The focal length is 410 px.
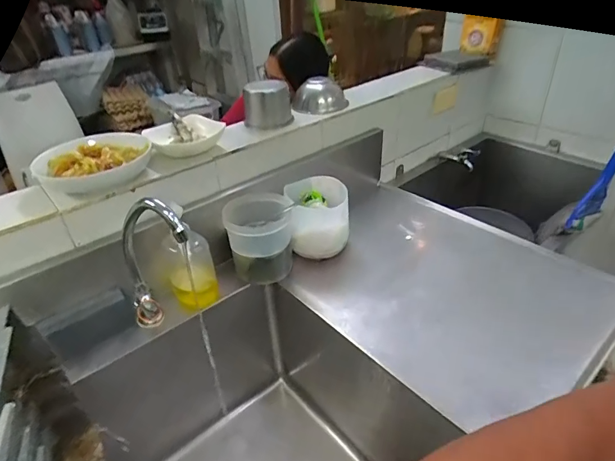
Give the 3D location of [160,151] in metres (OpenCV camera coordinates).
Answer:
(-0.299, -0.161, 0.836)

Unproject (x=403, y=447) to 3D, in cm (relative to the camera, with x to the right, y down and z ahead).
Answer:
(17.0, 38.4, 72.7)

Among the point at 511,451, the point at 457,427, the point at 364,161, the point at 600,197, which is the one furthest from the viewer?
the point at 600,197

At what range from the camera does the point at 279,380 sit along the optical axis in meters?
1.070

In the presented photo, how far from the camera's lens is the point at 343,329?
0.752 metres

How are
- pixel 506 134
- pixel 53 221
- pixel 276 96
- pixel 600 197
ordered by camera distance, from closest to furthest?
1. pixel 53 221
2. pixel 276 96
3. pixel 600 197
4. pixel 506 134

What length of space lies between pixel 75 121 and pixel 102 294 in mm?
2197

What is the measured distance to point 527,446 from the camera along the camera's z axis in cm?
29.6

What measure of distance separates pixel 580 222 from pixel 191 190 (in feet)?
3.662

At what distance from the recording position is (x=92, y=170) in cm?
72.8

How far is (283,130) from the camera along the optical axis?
0.942m

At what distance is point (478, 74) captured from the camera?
1224 millimetres

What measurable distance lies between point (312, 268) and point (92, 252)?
0.455 meters

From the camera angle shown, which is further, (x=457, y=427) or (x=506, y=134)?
(x=506, y=134)

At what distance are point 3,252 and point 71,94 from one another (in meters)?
2.174

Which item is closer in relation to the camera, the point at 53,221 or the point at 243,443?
the point at 53,221

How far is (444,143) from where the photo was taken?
1.322 m

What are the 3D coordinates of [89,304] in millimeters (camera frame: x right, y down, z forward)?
(-384, 130, 724)

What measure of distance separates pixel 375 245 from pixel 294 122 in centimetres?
35.4

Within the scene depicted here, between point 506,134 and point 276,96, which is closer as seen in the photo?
point 276,96

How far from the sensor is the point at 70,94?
97.28 inches

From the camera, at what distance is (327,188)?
958 millimetres

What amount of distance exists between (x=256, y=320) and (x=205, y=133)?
1.928 feet
